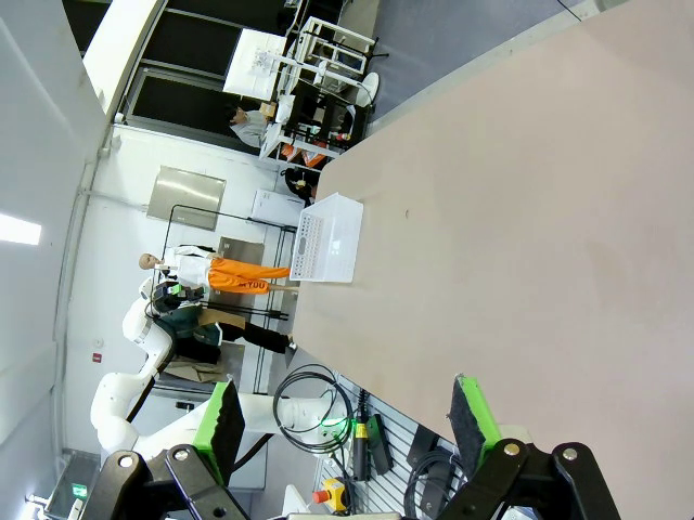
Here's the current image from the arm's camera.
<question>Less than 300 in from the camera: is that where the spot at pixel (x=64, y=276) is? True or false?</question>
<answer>true</answer>
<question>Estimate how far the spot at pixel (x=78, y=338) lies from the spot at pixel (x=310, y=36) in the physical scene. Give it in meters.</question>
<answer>That's roughly 3.979 m.</answer>
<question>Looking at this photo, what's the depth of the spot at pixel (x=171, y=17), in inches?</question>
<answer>It's roughly 152.8 in from the lens.</answer>
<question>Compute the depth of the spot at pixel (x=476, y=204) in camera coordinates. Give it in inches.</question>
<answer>Roughly 22.4 in from the viewpoint.</answer>
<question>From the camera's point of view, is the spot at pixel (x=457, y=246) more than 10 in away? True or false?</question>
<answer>true</answer>
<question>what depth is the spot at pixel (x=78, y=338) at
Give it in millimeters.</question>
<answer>Roughly 3649 mm from the viewpoint.</answer>
